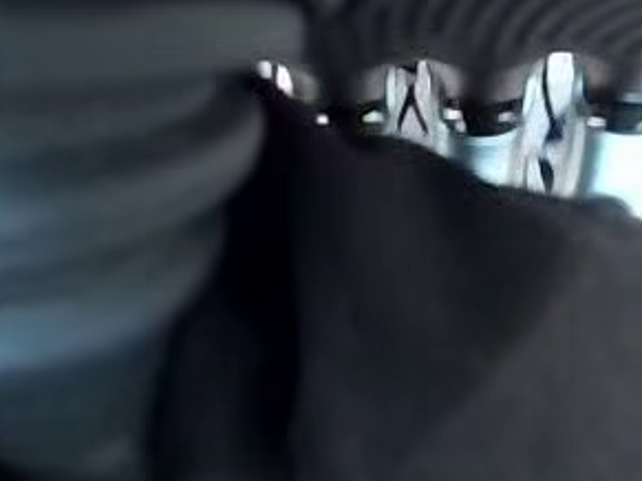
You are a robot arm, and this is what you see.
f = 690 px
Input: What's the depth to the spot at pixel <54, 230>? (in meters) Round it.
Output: Roughly 0.06 m from the viewpoint.
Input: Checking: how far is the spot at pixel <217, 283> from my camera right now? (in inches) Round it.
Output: I'd say 3 in.
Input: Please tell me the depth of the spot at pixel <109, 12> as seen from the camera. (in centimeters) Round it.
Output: The depth is 5 cm.
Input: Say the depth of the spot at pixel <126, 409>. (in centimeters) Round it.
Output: Roughly 7 cm from the viewpoint.
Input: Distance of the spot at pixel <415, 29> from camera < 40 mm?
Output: nope
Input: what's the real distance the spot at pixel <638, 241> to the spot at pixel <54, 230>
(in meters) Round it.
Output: About 0.05 m apart.
